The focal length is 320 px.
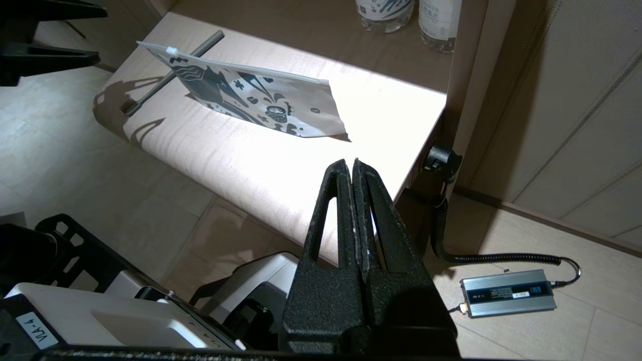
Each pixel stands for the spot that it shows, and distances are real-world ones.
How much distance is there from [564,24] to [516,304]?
28.41 inches

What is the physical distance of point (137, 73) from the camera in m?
0.50

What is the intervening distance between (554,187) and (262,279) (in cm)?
76.1

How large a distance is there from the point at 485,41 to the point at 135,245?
143.2 cm

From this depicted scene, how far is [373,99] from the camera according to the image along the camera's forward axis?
364mm

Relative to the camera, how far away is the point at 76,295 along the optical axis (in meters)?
0.32

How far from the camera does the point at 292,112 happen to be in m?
0.33

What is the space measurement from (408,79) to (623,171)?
1.834 feet

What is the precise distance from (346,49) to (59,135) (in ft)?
6.33

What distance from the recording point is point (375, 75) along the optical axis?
377 millimetres

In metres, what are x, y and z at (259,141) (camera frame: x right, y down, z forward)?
(-0.074, -0.044, 0.377)

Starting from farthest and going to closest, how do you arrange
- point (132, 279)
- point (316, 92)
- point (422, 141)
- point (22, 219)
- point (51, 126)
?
1. point (51, 126)
2. point (22, 219)
3. point (132, 279)
4. point (422, 141)
5. point (316, 92)

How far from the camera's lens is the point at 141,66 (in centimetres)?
50.1

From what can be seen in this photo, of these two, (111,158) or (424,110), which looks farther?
(111,158)

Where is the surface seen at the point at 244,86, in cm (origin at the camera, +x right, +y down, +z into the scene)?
(-7.7, -9.0, 31.5)

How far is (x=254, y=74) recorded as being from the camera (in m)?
0.29

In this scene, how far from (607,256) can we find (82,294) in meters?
1.17

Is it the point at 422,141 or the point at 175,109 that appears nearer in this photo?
the point at 422,141

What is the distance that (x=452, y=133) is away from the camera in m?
0.37

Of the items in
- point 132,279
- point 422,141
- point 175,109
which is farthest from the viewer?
point 132,279

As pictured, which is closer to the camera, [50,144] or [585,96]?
[585,96]

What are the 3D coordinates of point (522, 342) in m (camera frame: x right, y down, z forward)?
(0.538, 0.441, 0.871)

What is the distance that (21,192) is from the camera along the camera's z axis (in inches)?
63.97
